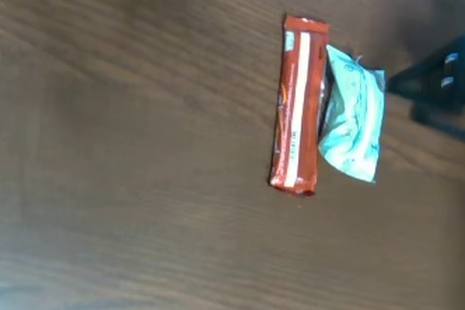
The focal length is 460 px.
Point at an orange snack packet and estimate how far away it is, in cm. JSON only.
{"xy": [306, 32], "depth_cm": 45.3}
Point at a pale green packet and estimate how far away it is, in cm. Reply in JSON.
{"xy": [356, 107], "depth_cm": 45.2}
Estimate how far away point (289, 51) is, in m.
0.454
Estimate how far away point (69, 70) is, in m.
0.392
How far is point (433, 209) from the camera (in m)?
0.520
